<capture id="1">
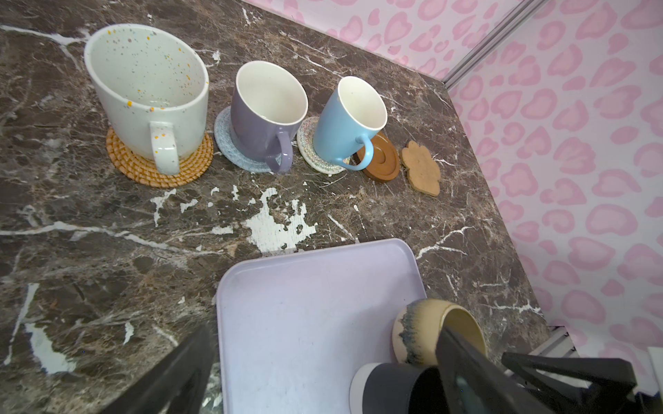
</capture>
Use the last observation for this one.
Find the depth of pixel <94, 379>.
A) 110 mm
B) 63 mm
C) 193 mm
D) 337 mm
C

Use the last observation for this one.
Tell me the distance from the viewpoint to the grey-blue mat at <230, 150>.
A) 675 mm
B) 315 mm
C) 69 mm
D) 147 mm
B

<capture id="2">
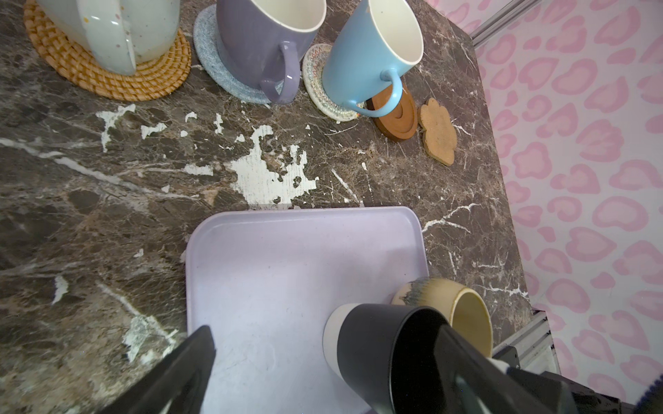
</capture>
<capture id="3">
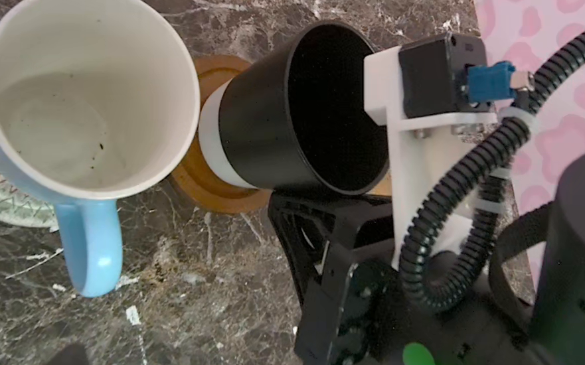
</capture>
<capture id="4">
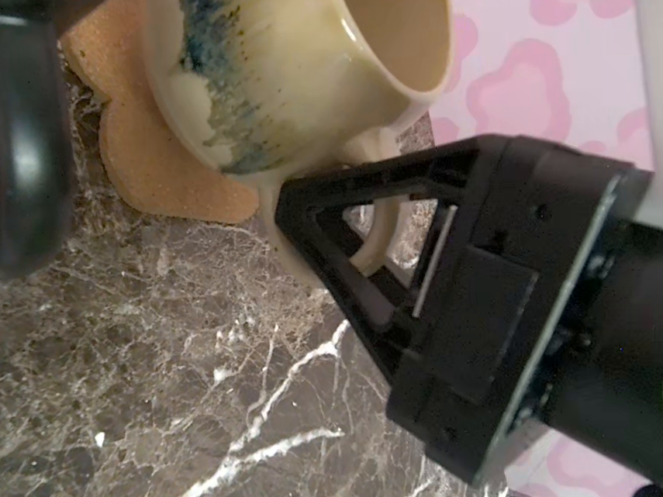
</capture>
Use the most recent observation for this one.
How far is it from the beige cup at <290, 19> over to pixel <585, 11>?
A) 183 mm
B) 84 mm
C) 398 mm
C

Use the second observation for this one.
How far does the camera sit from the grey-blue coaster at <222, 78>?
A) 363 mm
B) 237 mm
B

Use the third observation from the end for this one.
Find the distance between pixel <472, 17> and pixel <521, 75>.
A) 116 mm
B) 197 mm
B

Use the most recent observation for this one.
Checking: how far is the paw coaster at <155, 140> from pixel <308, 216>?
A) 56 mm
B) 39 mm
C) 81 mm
C

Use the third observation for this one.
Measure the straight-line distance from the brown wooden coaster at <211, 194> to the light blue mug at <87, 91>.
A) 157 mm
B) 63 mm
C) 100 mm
C

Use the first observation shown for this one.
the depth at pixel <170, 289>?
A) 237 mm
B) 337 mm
A

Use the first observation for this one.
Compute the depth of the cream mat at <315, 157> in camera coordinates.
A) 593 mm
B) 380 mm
B

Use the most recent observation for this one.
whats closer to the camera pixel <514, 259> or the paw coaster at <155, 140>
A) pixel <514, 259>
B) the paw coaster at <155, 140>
A

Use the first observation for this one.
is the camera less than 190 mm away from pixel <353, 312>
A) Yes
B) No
B

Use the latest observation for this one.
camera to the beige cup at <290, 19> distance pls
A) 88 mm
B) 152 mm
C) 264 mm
B

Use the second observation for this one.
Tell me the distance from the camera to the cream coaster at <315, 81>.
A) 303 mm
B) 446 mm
A

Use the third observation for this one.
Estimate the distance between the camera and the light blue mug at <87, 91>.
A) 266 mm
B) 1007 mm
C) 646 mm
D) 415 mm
A

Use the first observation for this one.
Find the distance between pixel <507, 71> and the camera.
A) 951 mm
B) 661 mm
B

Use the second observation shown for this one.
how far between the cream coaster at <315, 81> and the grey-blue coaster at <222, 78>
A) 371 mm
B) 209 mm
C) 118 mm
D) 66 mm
C

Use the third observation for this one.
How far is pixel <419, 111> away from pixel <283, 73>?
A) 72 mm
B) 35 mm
A

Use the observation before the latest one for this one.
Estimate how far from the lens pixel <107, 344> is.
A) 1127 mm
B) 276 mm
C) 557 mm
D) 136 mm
B

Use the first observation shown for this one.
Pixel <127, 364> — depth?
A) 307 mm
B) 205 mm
B

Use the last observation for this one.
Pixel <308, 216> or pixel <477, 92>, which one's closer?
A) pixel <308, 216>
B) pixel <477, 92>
A

